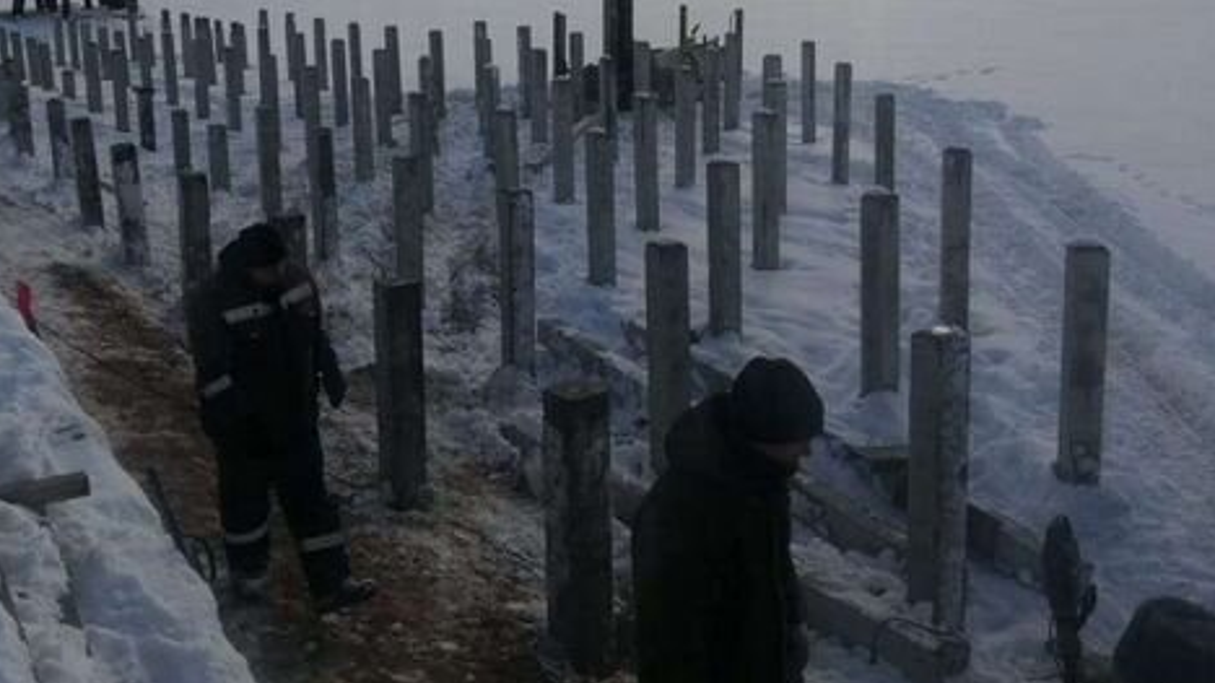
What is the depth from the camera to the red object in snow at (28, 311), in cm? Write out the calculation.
Opposite edges: (22, 280), (31, 332)
Real size across the view ≈ 31.1 cm
Apparent size = √((31 - 22)² + (332 - 280)²) = 53 px
Focal length ≈ 1350 px
Depth = focal length × real size / apparent size = 1350 × 31.1 / 53 = 792.2 cm
